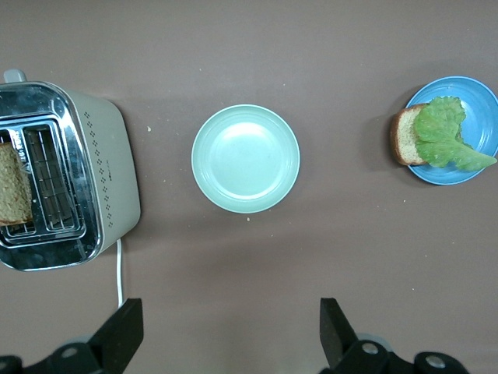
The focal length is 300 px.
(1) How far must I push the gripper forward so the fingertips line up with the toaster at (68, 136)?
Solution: About 23.0 centimeters, forward only.
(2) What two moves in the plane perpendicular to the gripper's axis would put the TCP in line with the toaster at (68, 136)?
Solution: Go 22.6 centimeters left and 11.1 centimeters up.
